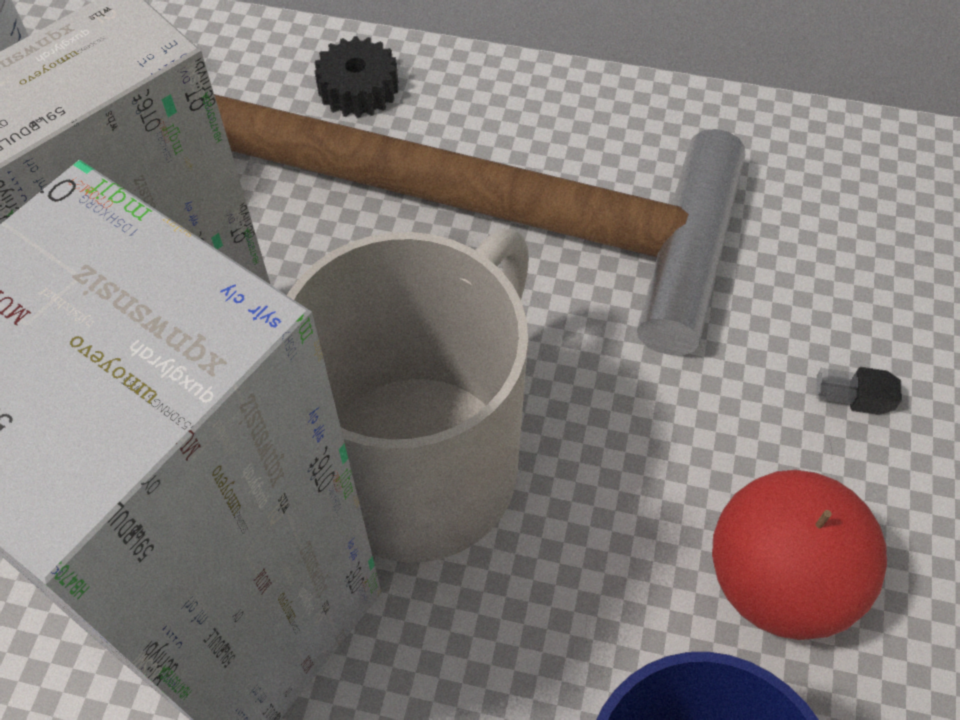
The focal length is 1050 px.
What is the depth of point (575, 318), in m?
0.465
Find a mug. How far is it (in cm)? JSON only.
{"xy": [425, 375], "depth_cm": 44.2}
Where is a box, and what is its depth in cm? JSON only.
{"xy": [173, 454], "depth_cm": 21.4}
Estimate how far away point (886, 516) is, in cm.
41.8
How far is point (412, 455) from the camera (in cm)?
32.5
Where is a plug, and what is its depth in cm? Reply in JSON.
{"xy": [860, 389], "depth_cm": 43.2}
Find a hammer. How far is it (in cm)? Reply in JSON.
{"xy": [534, 201], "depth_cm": 47.0}
